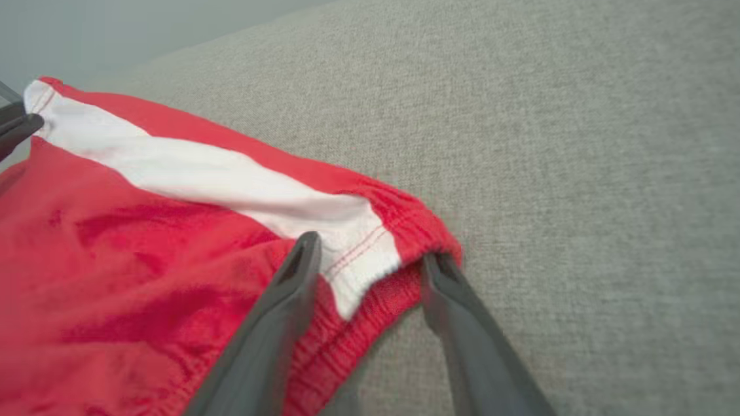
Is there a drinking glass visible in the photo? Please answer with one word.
No

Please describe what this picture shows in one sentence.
Dark gripper fingers are positioned around the edge of a red and white piece of fabric that lies on a grey textile surface.

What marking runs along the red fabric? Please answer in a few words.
A broad white stripe

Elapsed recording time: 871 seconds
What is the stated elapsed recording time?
The stated elapsed recording time is 871 seconds.

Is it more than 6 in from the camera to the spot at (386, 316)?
Nope

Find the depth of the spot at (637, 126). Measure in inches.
4.0

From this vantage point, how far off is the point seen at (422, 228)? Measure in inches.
3.9

